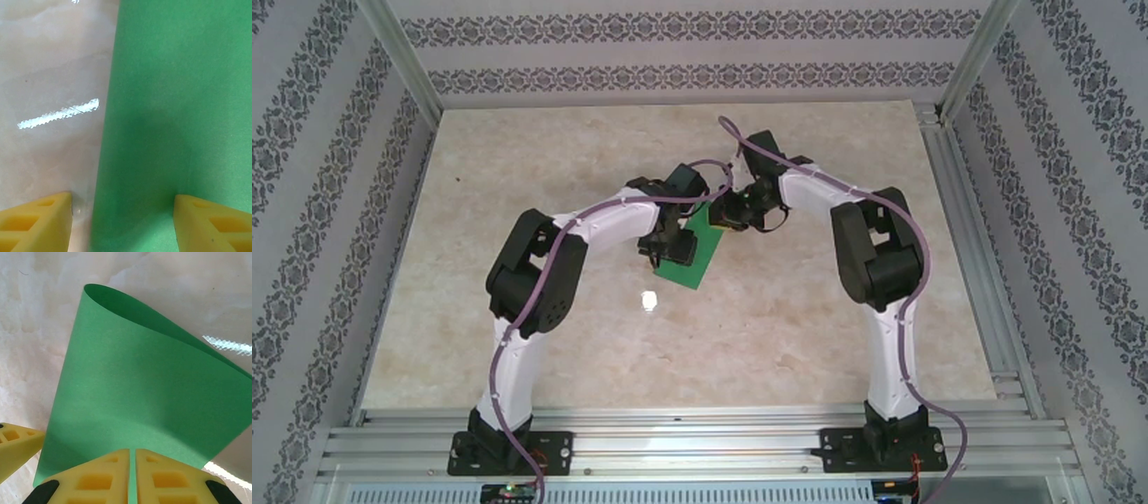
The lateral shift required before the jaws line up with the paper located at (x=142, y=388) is 0.3 centimetres to the right.
